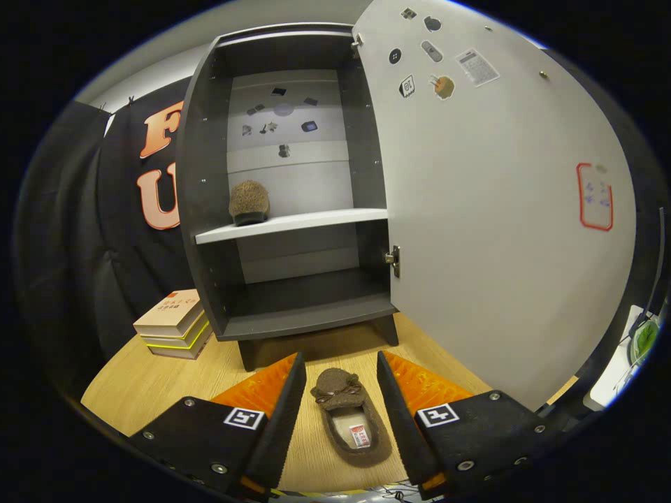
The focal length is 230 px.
> Which is at a greater distance from the camera, the point at (446, 212) or the dark shoe cabinet at (203, 210)? Tell me briefly.
The dark shoe cabinet at (203, 210).
> I want to know how far the point at (480, 188) is from the camera. (Unit: centimetres) Tell me briefly.
Somewhere near 17.5 cm.
> I'd like the distance from the camera to the point at (330, 245). (Unit: centimetres) Tell me briefly.
Around 61.2 cm.
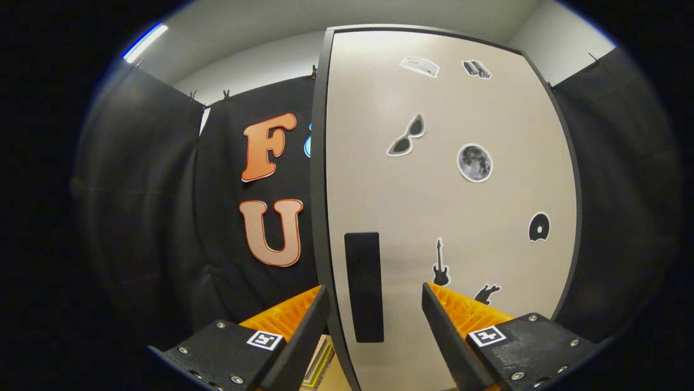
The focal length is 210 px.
> I want to know how far the white wall at (258, 63) is from the camera. (Unit: centimetres) Tell me briefly.
Somewhere near 109.3 cm.
> I'd like the distance from the camera to the guitar at (439, 267). (Unit: centimetres) Tell me briefly.
Around 18.4 cm.
